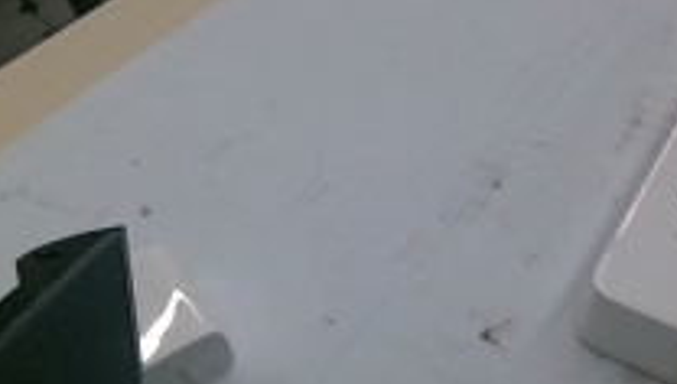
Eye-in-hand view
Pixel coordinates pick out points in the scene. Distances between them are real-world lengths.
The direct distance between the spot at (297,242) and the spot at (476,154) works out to 3.5 in.
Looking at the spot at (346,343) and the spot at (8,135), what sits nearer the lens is the spot at (346,343).
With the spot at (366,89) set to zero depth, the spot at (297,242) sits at -2.7 in.
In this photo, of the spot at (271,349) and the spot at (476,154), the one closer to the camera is the spot at (271,349).
